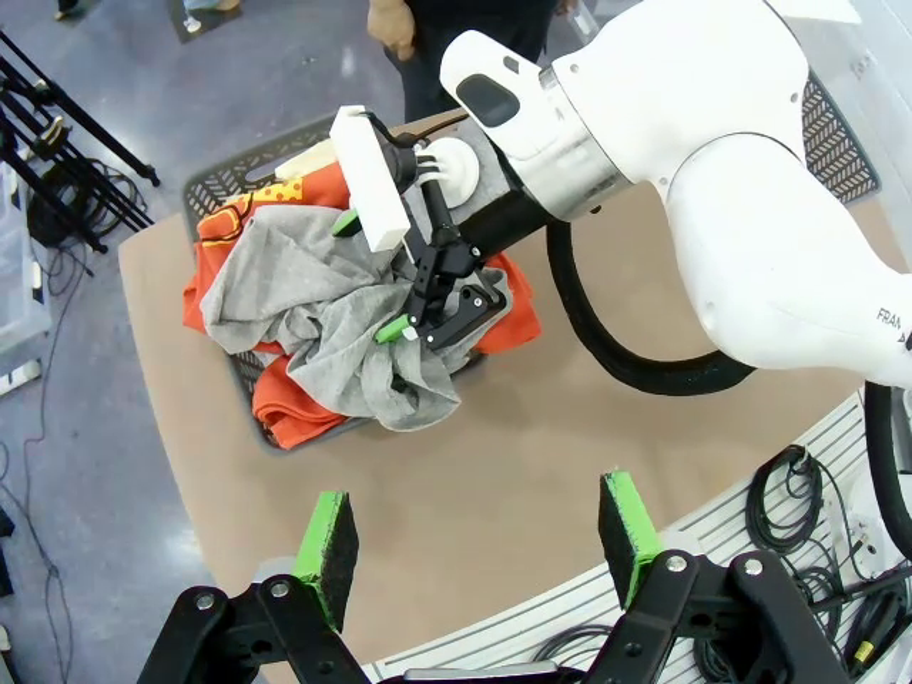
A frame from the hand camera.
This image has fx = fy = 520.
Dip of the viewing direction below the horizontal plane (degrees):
78
